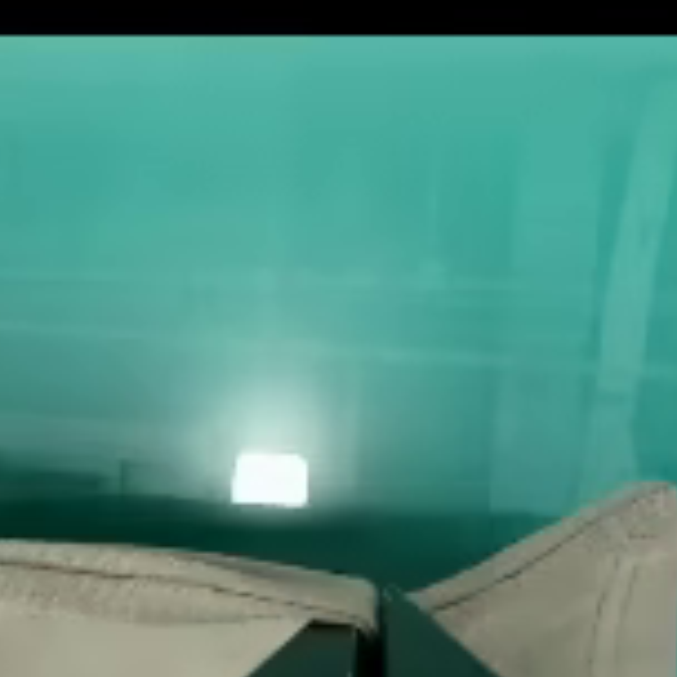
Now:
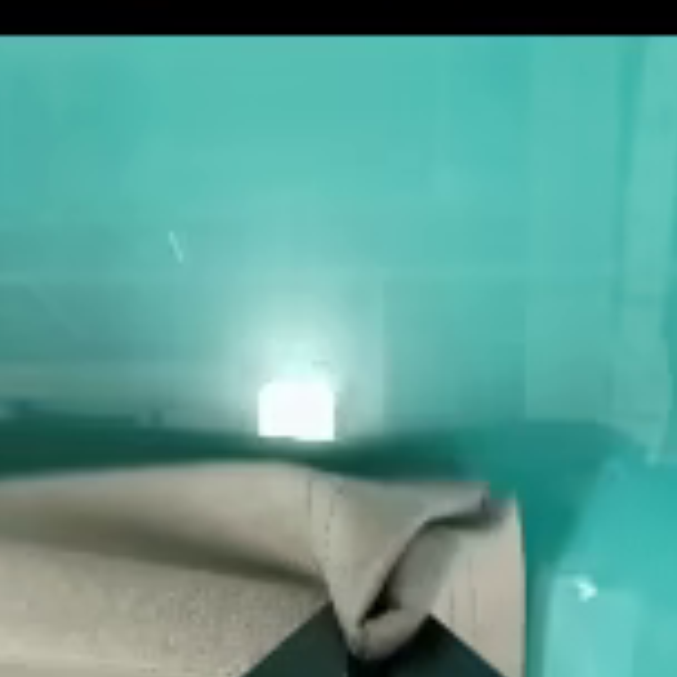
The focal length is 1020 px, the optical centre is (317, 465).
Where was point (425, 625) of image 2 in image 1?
on the gripper
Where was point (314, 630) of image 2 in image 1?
on the gripper
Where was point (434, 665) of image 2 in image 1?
on the gripper
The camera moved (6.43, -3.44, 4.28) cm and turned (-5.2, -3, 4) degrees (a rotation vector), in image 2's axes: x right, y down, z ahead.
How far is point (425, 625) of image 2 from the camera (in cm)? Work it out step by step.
Same point in image 1: it moves with the camera, so can't triangulate
Depth by eye ≈ 15.0 cm
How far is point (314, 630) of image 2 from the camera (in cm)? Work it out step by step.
Same point in image 1: it moves with the camera, so can't triangulate
Depth by eye ≈ 14.9 cm
